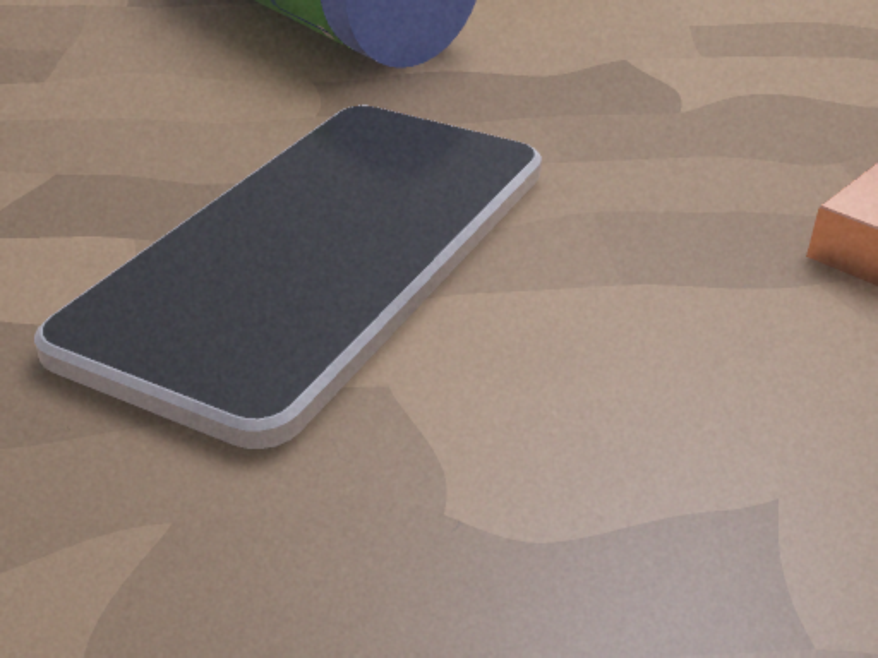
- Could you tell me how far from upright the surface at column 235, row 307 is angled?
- Approx. 90 deg
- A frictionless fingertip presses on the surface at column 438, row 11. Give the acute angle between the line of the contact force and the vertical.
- Approx. 90 deg
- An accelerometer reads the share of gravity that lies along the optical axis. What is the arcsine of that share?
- Approx. 37 deg
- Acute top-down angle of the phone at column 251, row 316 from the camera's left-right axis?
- Approx. 62 deg
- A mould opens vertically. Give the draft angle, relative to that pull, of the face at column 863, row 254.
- Approx. 0 deg
